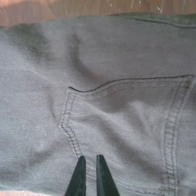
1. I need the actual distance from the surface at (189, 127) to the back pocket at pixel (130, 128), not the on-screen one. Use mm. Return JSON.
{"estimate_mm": 50}
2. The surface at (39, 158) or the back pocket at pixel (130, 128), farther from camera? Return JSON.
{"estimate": "surface at (39, 158)"}
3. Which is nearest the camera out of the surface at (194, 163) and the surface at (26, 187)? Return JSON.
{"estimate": "surface at (194, 163)"}
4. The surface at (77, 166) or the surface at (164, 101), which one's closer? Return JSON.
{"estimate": "surface at (77, 166)"}
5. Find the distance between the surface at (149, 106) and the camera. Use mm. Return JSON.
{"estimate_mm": 127}
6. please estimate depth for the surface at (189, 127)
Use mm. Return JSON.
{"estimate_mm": 121}
